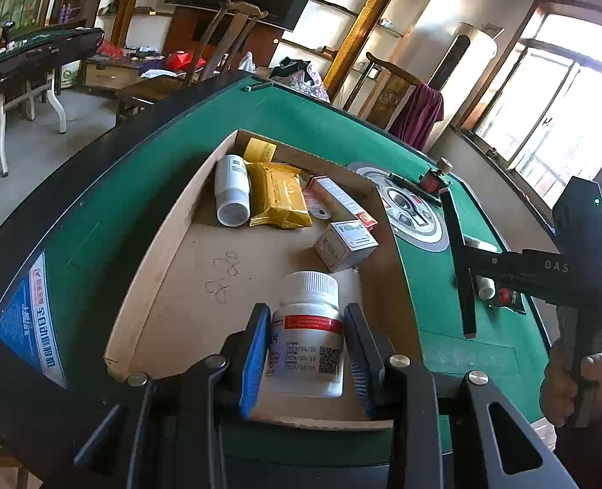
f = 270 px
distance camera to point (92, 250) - 16.3 centimeters
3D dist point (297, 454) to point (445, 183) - 53.9 centimeters
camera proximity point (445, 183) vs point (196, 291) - Point (196, 291)
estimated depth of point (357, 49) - 171.3 centimeters
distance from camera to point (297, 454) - 13.2 centimeters
